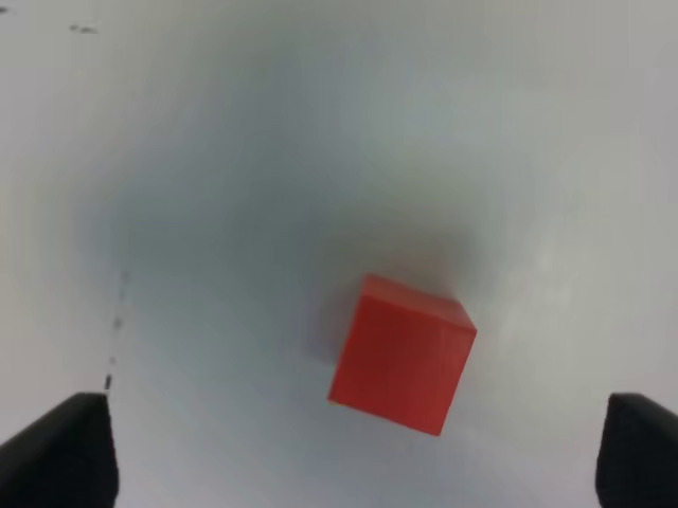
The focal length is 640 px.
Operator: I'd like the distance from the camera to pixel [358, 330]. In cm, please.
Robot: 22.0 cm
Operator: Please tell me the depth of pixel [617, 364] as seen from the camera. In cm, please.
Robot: 25.0 cm
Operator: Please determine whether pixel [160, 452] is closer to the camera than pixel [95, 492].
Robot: No
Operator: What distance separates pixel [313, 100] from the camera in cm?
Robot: 24.5 cm
